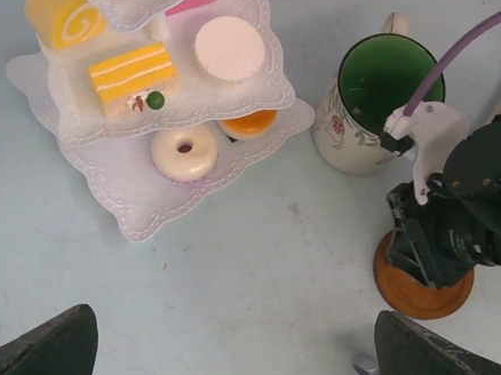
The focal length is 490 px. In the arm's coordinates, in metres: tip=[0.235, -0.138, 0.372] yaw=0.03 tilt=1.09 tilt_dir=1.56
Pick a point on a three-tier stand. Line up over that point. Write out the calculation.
Three-tier stand: at (128, 204)
Going straight down, the gripper lands at: (209, 350)
Offset right in the image ≈ -0.086 m
Offset up in the image ≈ 0.149 m
Image right, in the arm's axes = (cos(yaw), sin(yaw)) = (cos(0.03), sin(0.03)) = (1.000, 0.030)
Image up, in the arm's axes = (-sin(yaw), cos(yaw)) = (-0.030, 1.000)
Move = offset right × image right + offset up × image up = -0.086 × (1.000, 0.030) + 0.149 × (-0.030, 1.000) = (-0.090, 0.146) m
Target = tip + move = (0.235, -0.138) + (-0.090, 0.146) = (0.145, 0.008) m
Distance to move = √((-0.090)² + 0.146²) = 0.172 m
Lined up before the move (within 0.02 m)? 0.172 ≥ 0.02, so no
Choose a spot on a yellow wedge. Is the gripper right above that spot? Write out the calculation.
Yellow wedge: at (133, 70)
Going straight down, the gripper lands at: (209, 350)
Offset right in the image ≈ -0.064 m
Offset up in the image ≈ 0.211 m
Image right, in the arm's axes = (cos(yaw), sin(yaw)) = (cos(0.03), sin(0.03)) = (1.000, 0.030)
Image up, in the arm's axes = (-sin(yaw), cos(yaw)) = (-0.030, 1.000)
Move = offset right × image right + offset up × image up = -0.064 × (1.000, 0.030) + 0.211 × (-0.030, 1.000) = (-0.070, 0.209) m
Target = tip + move = (0.235, -0.138) + (-0.070, 0.209) = (0.165, 0.071) m
Distance to move = √((-0.070)² + 0.209²) = 0.220 m
Lined up (within 0.02 m)? 0.220 ≥ 0.02, so no
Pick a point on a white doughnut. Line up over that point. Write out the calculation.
White doughnut: at (185, 150)
Going straight down, the gripper lands at: (209, 350)
Offset right in the image ≈ -0.027 m
Offset up in the image ≈ 0.207 m
Image right, in the arm's axes = (cos(yaw), sin(yaw)) = (cos(0.03), sin(0.03)) = (1.000, 0.030)
Image up, in the arm's axes = (-sin(yaw), cos(yaw)) = (-0.030, 1.000)
Move = offset right × image right + offset up × image up = -0.027 × (1.000, 0.030) + 0.207 × (-0.030, 1.000) = (-0.033, 0.206) m
Target = tip + move = (0.235, -0.138) + (-0.033, 0.206) = (0.202, 0.068) m
Distance to move = √((-0.033)² + 0.206²) = 0.209 m
Lined up before the move (within 0.02 m)? 0.209 ≥ 0.02, so no
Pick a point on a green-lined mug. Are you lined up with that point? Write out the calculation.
Green-lined mug: at (374, 84)
Going straight down, the gripper lands at: (209, 350)
Offset right in the image ≈ 0.162 m
Offset up in the image ≈ 0.260 m
Image right, in the arm's axes = (cos(yaw), sin(yaw)) = (cos(0.03), sin(0.03)) = (1.000, 0.030)
Image up, in the arm's axes = (-sin(yaw), cos(yaw)) = (-0.030, 1.000)
Move = offset right × image right + offset up × image up = 0.162 × (1.000, 0.030) + 0.260 × (-0.030, 1.000) = (0.154, 0.265) m
Target = tip + move = (0.235, -0.138) + (0.154, 0.265) = (0.389, 0.127) m
Distance to move = √(0.154² + 0.265²) = 0.306 m
Lined up (within 0.02 m)? 0.306 ≥ 0.02, so no
